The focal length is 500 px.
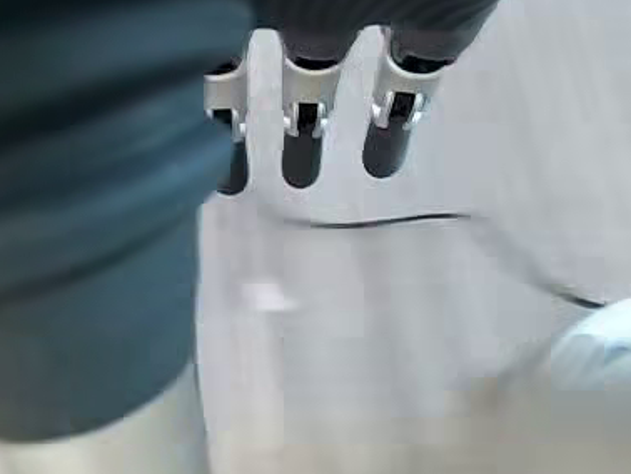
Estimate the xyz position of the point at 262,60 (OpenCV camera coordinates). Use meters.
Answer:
(-0.067, -0.225, 0.640)

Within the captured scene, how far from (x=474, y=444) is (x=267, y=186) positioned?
34.9 centimetres

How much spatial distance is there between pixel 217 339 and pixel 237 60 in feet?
1.706

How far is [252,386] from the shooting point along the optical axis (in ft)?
1.907

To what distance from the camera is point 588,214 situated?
1.638 feet

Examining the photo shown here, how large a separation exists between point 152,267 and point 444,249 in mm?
498

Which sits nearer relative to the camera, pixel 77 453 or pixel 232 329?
pixel 77 453

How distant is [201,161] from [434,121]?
1.732ft

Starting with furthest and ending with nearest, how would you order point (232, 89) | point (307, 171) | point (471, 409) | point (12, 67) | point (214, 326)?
point (214, 326)
point (471, 409)
point (307, 171)
point (232, 89)
point (12, 67)

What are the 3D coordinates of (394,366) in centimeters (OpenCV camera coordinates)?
(8.0, 13.3, 53.3)

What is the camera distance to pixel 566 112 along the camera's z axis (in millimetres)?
519

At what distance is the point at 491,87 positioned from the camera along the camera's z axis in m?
0.544

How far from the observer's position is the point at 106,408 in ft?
0.202

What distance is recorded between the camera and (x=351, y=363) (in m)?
0.548

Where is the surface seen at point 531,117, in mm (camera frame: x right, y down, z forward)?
(215, -120, 527)

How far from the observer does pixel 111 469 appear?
0.065 metres

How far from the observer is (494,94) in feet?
1.779

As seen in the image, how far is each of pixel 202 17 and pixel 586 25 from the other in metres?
0.577

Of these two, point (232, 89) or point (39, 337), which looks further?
point (232, 89)

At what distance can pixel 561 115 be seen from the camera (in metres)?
0.519

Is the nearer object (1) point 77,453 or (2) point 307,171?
(1) point 77,453

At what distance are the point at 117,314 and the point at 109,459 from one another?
0.068 ft

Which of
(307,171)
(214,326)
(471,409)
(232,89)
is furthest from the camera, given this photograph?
(214,326)
